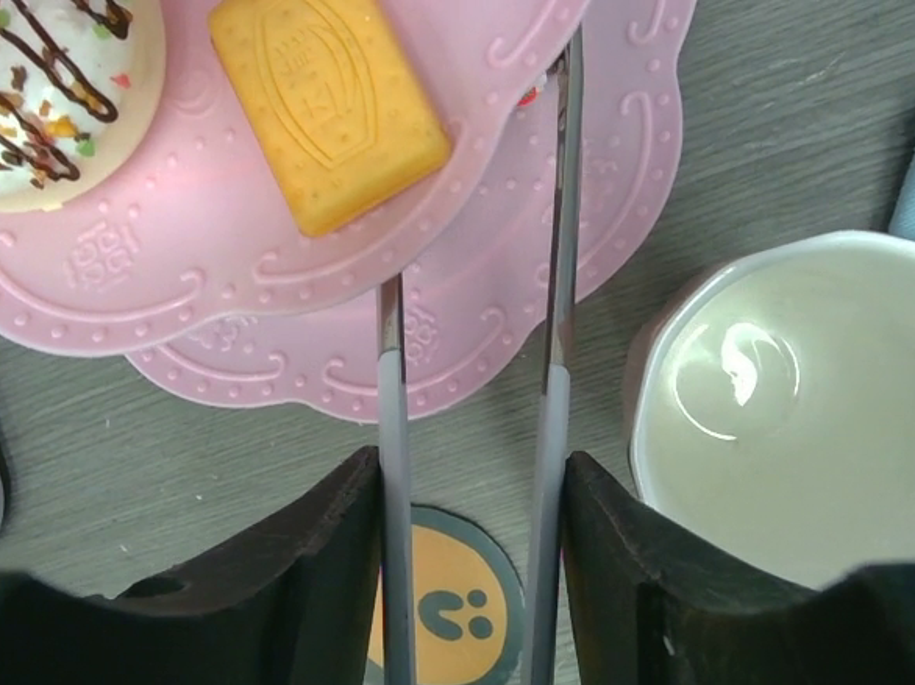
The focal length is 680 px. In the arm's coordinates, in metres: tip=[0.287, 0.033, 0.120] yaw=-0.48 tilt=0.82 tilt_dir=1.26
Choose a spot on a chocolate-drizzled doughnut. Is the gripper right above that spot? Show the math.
Chocolate-drizzled doughnut: pixel (2, 88)
Where the gripper would land: (525, 410)
Gap right in the picture: about -0.080 m
Gap up in the picture: about 0.074 m
Picture right, in the arm's axes = (cos(yaw), sin(yaw)) = (cos(-0.48), sin(-0.48)) = (0.887, -0.462)
Picture up, in the arm's axes = (-sin(yaw), cos(yaw)) = (0.462, 0.887)
Move = gap right * picture right + gap up * picture up = -0.080 * (0.887, -0.462) + 0.074 * (0.462, 0.887) = (-0.037, 0.103) m
Goal = tip + move = (0.287, 0.033) + (-0.037, 0.103) = (0.250, 0.136) m
Length of the move = sqrt((-0.037)^2 + 0.103^2) = 0.109 m
Lined up (within 0.02 m)? 0.109 >= 0.02, so no
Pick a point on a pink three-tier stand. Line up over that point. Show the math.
Pink three-tier stand: pixel (220, 266)
Where the gripper would land: (525, 410)
Gap right in the picture: about -0.053 m
Gap up in the picture: about 0.043 m
Picture right, in the arm's axes = (cos(yaw), sin(yaw)) = (cos(-0.48), sin(-0.48)) = (0.887, -0.462)
Picture up, in the arm's axes = (-sin(yaw), cos(yaw)) = (0.462, 0.887)
Move = gap right * picture right + gap up * picture up = -0.053 * (0.887, -0.462) + 0.043 * (0.462, 0.887) = (-0.027, 0.063) m
Goal = tip + move = (0.287, 0.033) + (-0.027, 0.063) = (0.260, 0.096) m
Length of the move = sqrt((-0.027)^2 + 0.063^2) = 0.069 m
Lined up to begin with (within 0.02 m)? 0.069 >= 0.02, so no
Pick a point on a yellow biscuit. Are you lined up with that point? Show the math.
Yellow biscuit: pixel (330, 110)
Where the gripper would land: (525, 410)
Gap right in the picture: about -0.023 m
Gap up in the picture: about 0.073 m
Picture right, in the arm's axes = (cos(yaw), sin(yaw)) = (cos(-0.48), sin(-0.48)) = (0.887, -0.462)
Picture up, in the arm's axes = (-sin(yaw), cos(yaw)) = (0.462, 0.887)
Move = gap right * picture right + gap up * picture up = -0.023 * (0.887, -0.462) + 0.073 * (0.462, 0.887) = (0.013, 0.075) m
Goal = tip + move = (0.287, 0.033) + (0.013, 0.075) = (0.300, 0.108) m
Length of the move = sqrt(0.013^2 + 0.075^2) = 0.076 m
Lined up (within 0.02 m)? 0.076 >= 0.02, so no
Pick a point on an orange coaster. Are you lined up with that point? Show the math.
Orange coaster: pixel (447, 601)
Where the gripper would land: (525, 410)
Gap right in the picture: about -0.030 m
Gap up in the picture: about -0.078 m
Picture right, in the arm's axes = (cos(yaw), sin(yaw)) = (cos(-0.48), sin(-0.48)) = (0.887, -0.462)
Picture up, in the arm's axes = (-sin(yaw), cos(yaw)) = (0.462, 0.887)
Move = gap right * picture right + gap up * picture up = -0.030 * (0.887, -0.462) + (-0.078) * (0.462, 0.887) = (-0.063, -0.055) m
Goal = tip + move = (0.287, 0.033) + (-0.063, -0.055) = (0.224, -0.022) m
Length of the move = sqrt((-0.063)^2 + (-0.055)^2) = 0.084 m
Lined up (within 0.02 m)? 0.084 >= 0.02, so no
